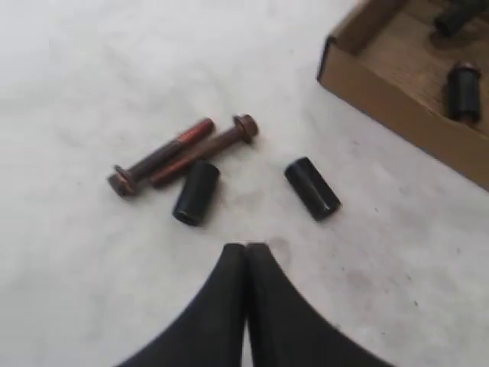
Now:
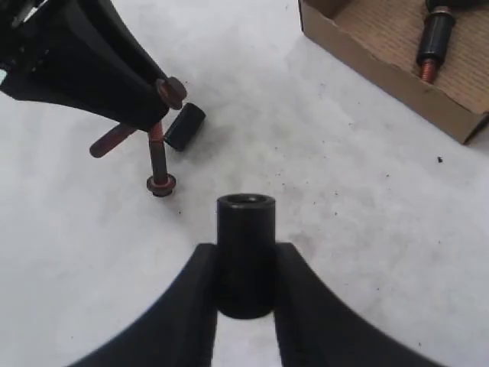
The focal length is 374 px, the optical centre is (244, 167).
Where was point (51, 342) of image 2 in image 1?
out of view
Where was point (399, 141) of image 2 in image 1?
[456, 207]
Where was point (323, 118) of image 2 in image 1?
[367, 181]
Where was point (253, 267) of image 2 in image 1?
moved
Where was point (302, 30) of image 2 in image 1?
[317, 79]
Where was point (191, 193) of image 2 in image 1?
hidden
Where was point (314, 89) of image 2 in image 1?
[347, 148]
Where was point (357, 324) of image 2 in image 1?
on the gripper
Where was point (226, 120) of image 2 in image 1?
[248, 186]
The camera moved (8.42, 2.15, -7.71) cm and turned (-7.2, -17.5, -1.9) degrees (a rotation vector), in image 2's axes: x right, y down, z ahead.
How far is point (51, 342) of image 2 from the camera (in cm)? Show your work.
Same point in image 1: out of view, so can't triangulate
Depth by eye ≈ 25.3 cm
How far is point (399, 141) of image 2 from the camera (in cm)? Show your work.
Same point in image 1: (456, 207)
Lens distortion: small
With the camera's turn undone = (456, 207) rotated by (7.2, 17.5, 1.9) degrees = (642, 175)
Parallax in x = 642 - 399 = 243 px
Pixels from centre = 642 - 244 = 398 px
Depth = (focal length · move right - pixels from centre · move ahead) / parallax = (374 · 8.42 - 398 · (-7.71)) / 243 = (3149.08 - (-3068.58)) / 243 = 6217.66 / 243 = 25.6 cm
